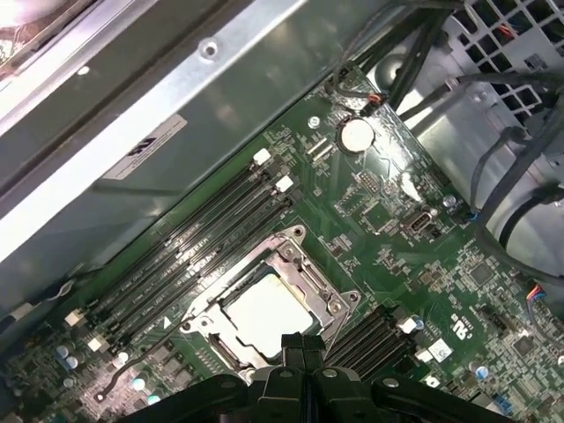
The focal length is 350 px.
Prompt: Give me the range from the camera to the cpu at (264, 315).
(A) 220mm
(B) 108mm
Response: A

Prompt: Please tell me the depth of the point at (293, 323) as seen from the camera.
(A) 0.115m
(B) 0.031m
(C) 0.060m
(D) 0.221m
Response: D

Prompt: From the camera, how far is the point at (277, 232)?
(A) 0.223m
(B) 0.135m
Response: A

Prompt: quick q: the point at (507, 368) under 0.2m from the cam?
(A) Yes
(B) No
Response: B

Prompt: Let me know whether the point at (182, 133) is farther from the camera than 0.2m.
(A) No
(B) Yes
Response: A

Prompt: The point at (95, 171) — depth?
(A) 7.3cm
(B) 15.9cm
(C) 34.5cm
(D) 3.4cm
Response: A

